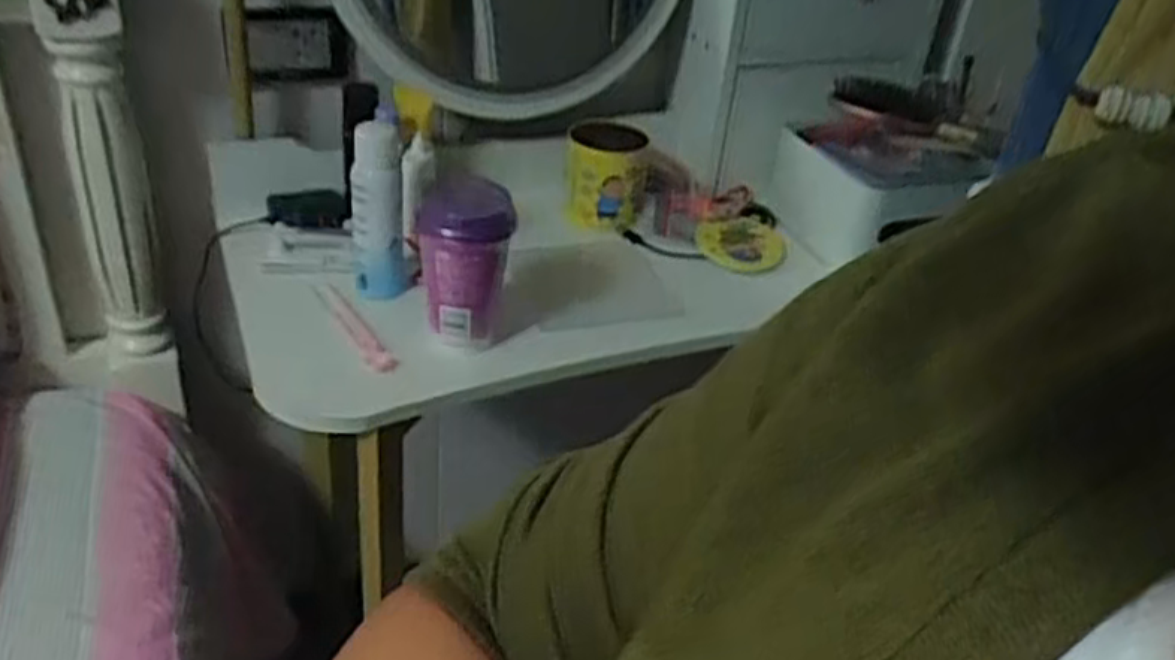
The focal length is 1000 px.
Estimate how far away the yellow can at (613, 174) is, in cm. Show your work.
Edge pixels: (604, 120), (604, 229)
Physical span ≈ 11.7 cm
Span in the image = 229 − 120 = 109 px
Depth = focal length × physical span / span in the image = 1000 × 11.7 / 109 = 107.3 cm
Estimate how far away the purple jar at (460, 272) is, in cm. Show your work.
Edge pixels: (479, 175), (443, 340)
Physical span ≈ 13.9 cm
Span in the image = √((479 − 443)² + (340 − 175)²) = 169 px
Depth = focal length × physical span / span in the image = 1000 × 13.9 / 169 = 82.2 cm
